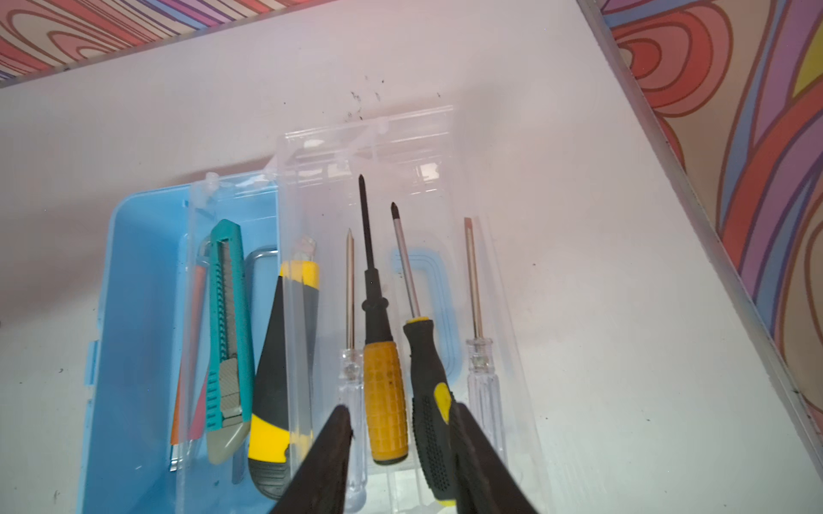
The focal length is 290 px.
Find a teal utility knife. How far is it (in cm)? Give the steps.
Position in the image: (229, 388)
Edge pixels: (210, 341), (251, 342)
Size in the image = sqrt((251 - 210)^2 + (342 - 341)^2) = 41 px
True size ≈ 2.8 cm
Depth = focal length * true size / size in the image = 290 * 2.8 / 41 = 19.8 cm
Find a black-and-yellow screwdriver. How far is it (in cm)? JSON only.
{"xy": [432, 398], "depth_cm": 14.3}
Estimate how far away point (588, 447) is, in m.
0.250
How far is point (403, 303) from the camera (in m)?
0.290
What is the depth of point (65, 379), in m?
0.296
